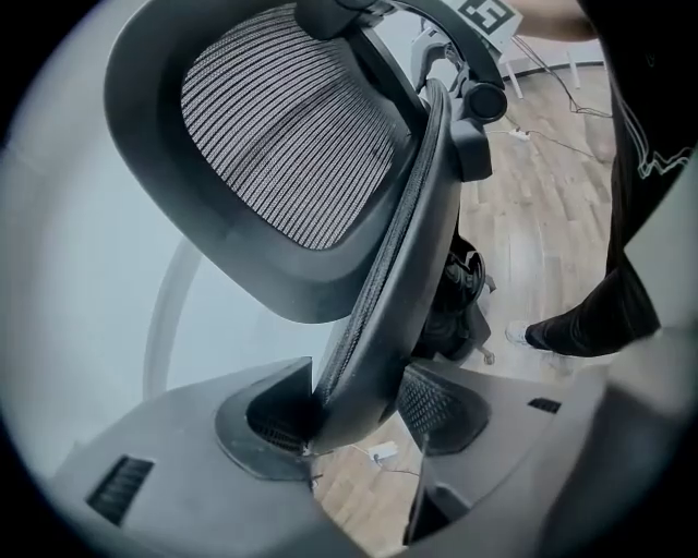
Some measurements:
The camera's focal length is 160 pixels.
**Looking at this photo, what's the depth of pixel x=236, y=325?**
about 100.8 cm

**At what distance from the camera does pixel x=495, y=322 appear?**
about 69.5 cm

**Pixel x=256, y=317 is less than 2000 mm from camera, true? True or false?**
true

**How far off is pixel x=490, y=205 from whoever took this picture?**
about 90.2 cm

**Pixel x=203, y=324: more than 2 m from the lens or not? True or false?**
false

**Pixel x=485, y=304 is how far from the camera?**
about 76.9 cm

